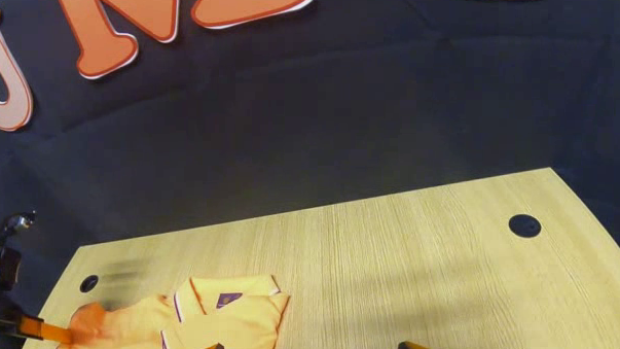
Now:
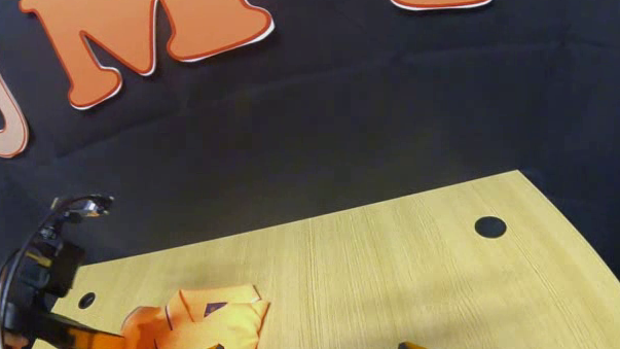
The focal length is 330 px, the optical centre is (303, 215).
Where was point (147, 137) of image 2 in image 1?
[163, 111]
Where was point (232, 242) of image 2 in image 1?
[248, 227]
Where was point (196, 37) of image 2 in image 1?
[226, 3]
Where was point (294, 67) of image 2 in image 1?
[333, 41]
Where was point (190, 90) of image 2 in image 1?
[214, 60]
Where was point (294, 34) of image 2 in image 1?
[335, 7]
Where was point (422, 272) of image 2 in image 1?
[453, 270]
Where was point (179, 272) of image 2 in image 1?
[189, 257]
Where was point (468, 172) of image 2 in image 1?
[501, 167]
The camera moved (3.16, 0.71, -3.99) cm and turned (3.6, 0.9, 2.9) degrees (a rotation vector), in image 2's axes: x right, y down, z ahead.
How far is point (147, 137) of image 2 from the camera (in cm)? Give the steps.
Same point in image 1: (163, 111)
Lens distortion: too large to triangulate
Estimated depth ~ 48.4 cm
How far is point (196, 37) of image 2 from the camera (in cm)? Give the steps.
Same point in image 1: (226, 3)
Lens distortion: too large to triangulate
Estimated depth ~ 36.5 cm
